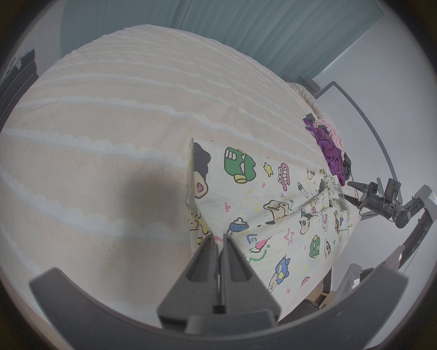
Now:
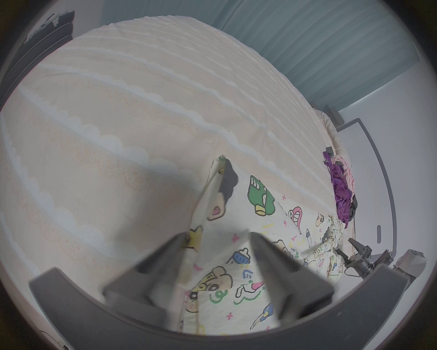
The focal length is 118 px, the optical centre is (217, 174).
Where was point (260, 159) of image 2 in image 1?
[235, 132]
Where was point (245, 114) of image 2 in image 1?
[213, 98]
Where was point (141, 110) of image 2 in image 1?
[121, 115]
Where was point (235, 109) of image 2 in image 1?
[202, 96]
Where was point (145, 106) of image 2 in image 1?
[124, 111]
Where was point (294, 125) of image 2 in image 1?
[267, 99]
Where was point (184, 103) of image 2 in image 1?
[156, 101]
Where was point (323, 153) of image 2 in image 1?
[304, 120]
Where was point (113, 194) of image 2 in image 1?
[112, 183]
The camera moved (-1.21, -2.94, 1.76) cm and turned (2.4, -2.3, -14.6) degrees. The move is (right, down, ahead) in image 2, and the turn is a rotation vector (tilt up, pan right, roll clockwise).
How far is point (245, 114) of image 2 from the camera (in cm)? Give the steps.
Match in image 1: (213, 98)
Lens distortion: too large to triangulate
Estimated depth ≈ 19.7 cm
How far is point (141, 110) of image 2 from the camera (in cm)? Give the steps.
Match in image 1: (121, 115)
Lens distortion: too large to triangulate
Estimated depth ≈ 10.8 cm
